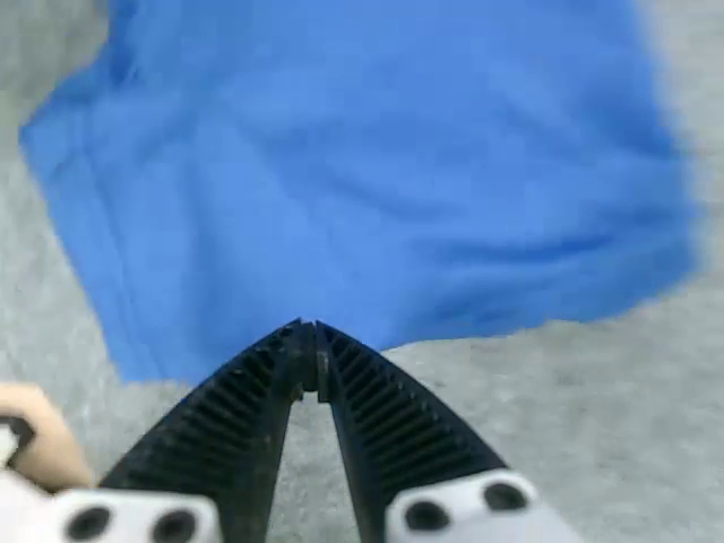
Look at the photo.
### I'd like the distance from the camera to pixel (167, 342). Reply in plain English.
Its depth is about 22.4 cm.

### Which one is closer up, pixel (268, 376) or pixel (79, 108)? Reply in plain English.
Pixel (268, 376), by the look of it.

### Give the depth of pixel (22, 333) relative to the camera. Reply in plain English.
22.2 cm, roughly.

### Depth comparison between pixel (576, 194) and pixel (391, 388): which is farther? Reply in plain English.
Looks like pixel (576, 194).

### What's the as-the-crow-flies distance from pixel (453, 225) to pixel (576, 194)? Reply in plain English.
Best guess: 4.7 cm.

### Measure how far pixel (22, 333) and pixel (268, 376) are from each other. Reply in plain English.
16.8 cm or so.

### Depth of pixel (453, 225) from the viewer? Reply in plain English.
It's roughly 20.0 cm from the lens.

### If I drew a straight line from pixel (391, 388) to pixel (167, 342), how long would it be? Reply in plain English.
Close to 14.8 cm.

